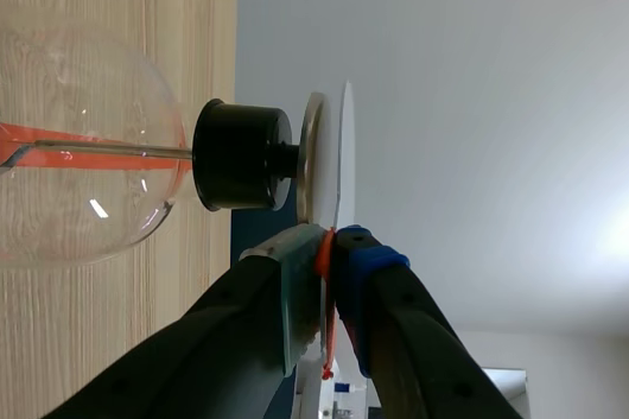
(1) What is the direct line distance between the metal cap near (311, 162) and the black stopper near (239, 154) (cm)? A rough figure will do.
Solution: 2 centimeters.
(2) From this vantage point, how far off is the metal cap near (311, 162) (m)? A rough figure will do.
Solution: 0.15 meters.
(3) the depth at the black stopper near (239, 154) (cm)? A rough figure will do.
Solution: 15 centimeters.
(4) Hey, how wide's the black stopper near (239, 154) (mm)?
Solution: 34 millimeters.
